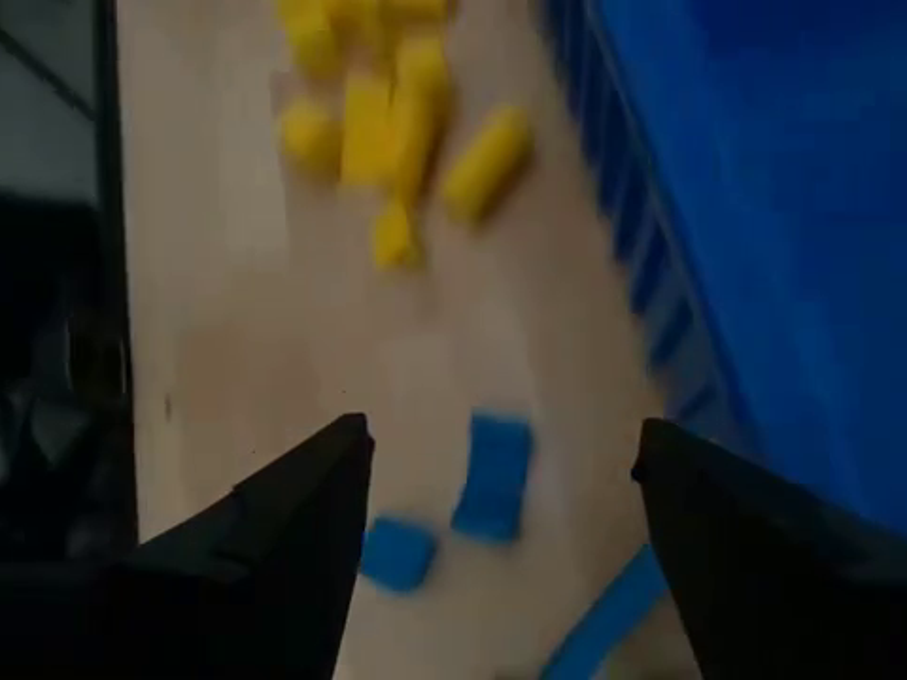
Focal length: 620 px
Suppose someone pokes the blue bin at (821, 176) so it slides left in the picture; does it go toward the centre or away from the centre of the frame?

Toward the centre

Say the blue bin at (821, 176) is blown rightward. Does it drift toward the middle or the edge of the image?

The edge

